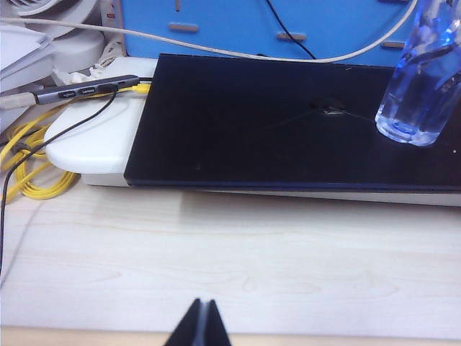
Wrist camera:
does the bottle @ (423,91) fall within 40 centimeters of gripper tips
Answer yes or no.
Yes.
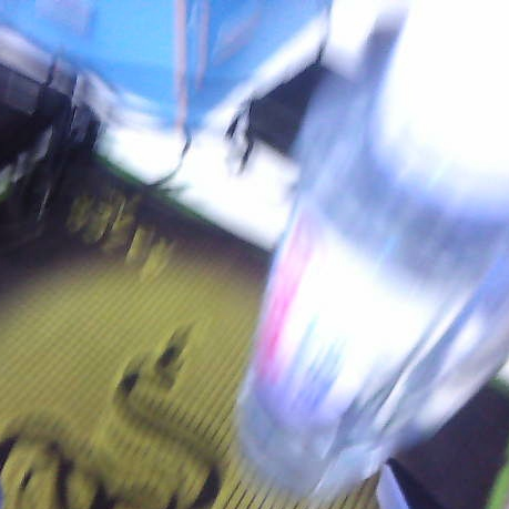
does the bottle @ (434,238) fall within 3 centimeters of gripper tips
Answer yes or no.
No.
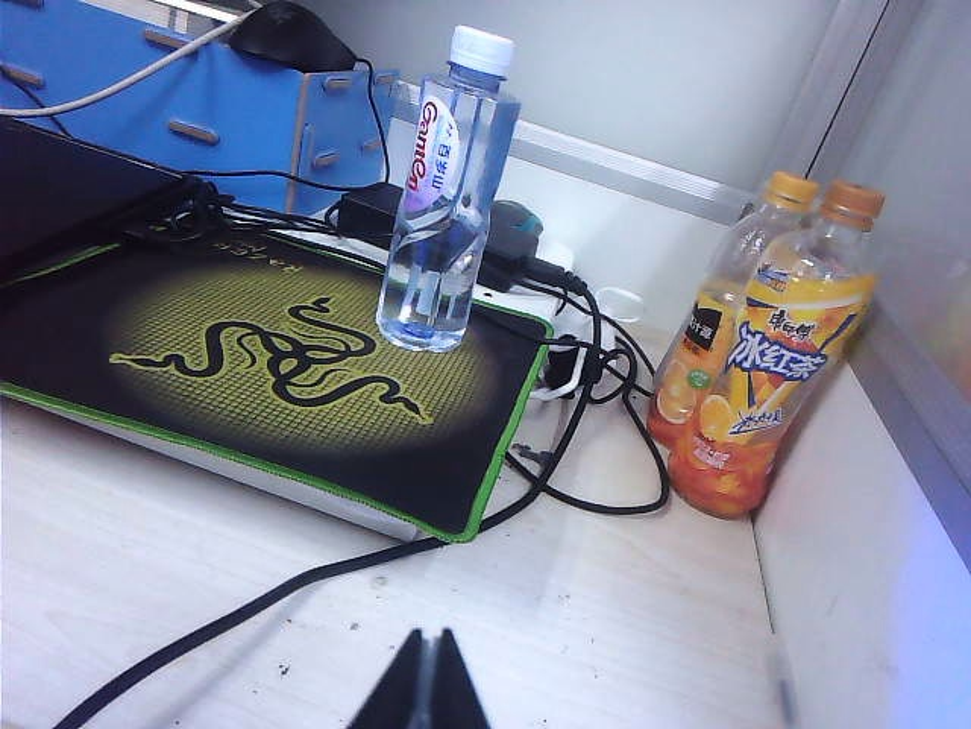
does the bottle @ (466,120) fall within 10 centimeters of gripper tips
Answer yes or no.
No.
